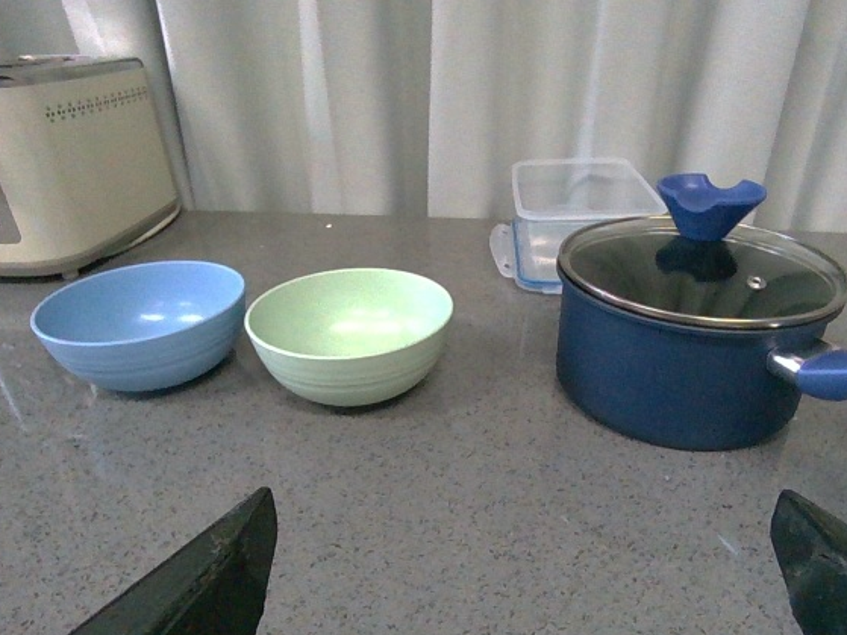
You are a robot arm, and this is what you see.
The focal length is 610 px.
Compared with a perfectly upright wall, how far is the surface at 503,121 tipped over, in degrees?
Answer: around 2°
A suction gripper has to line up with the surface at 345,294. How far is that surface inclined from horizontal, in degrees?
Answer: around 74°
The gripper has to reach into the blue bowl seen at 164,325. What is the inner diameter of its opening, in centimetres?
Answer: around 12.4 cm
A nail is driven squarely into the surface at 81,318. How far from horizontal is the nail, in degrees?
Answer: around 26°
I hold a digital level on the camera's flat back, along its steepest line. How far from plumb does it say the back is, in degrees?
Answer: around 25°
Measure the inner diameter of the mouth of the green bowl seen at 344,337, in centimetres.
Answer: around 12.1 cm
